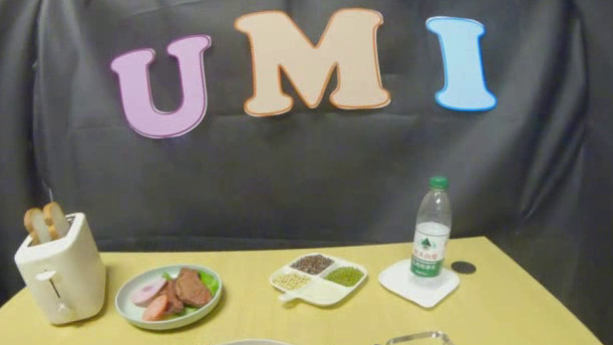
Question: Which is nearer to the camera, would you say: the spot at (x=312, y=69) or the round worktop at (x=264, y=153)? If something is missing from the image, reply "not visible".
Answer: not visible

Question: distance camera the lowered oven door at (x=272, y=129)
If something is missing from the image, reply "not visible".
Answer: not visible

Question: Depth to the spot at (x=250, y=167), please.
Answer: 32.6 in

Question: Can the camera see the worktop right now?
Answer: Yep

